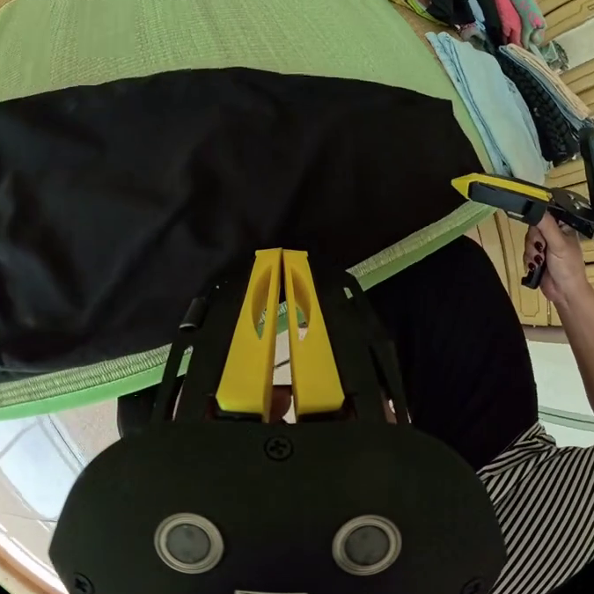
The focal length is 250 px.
(1) The surface at x=189, y=160 is how far from the camera in cm?
Solution: Its depth is about 21.7 centimeters.
(2) Do you think the surface at x=466, y=206 or the surface at x=160, y=185 is closer to the camera?
Solution: The surface at x=160, y=185 is nearer the lens.
(3) Give the 3D distance separating the surface at x=119, y=147 and the surface at x=160, y=185. Give it in cm.
Solution: About 7.3 centimeters.
